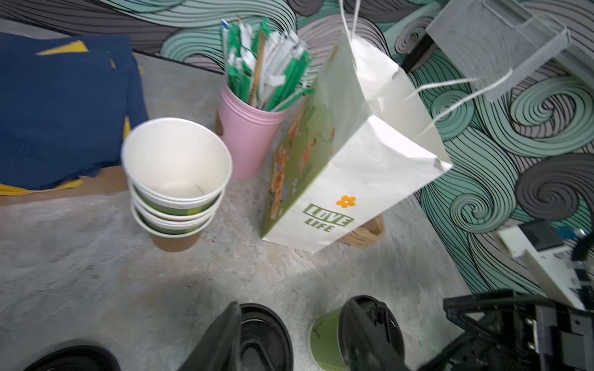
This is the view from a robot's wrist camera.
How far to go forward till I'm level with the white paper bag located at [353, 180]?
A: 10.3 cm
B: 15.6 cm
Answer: B
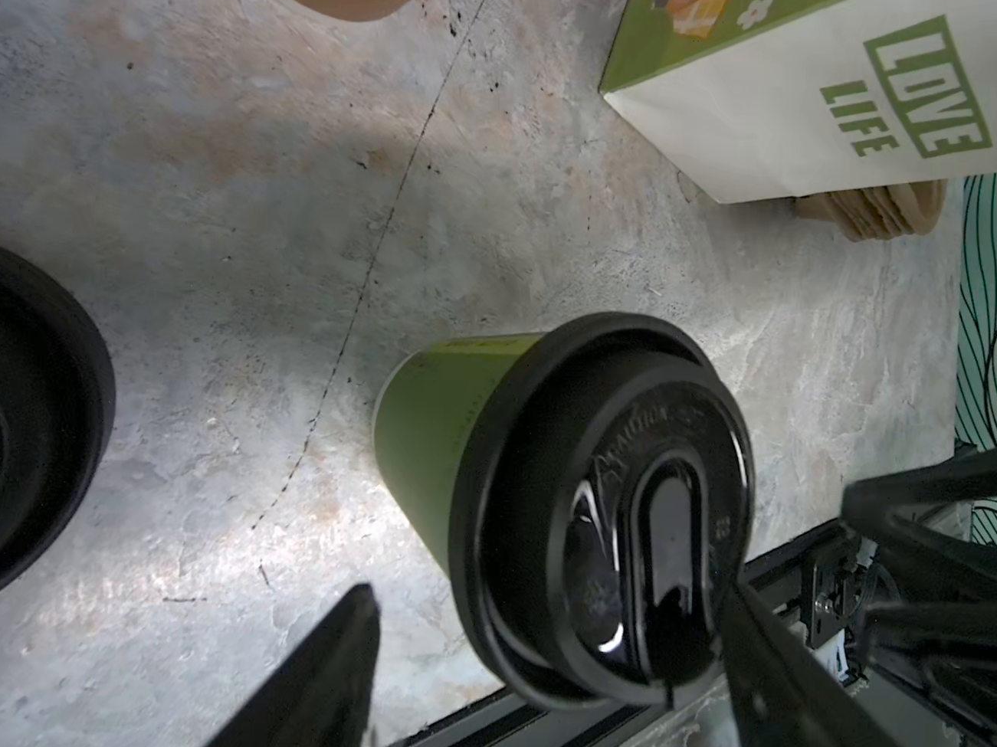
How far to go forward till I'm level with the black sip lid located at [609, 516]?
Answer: 1.7 cm
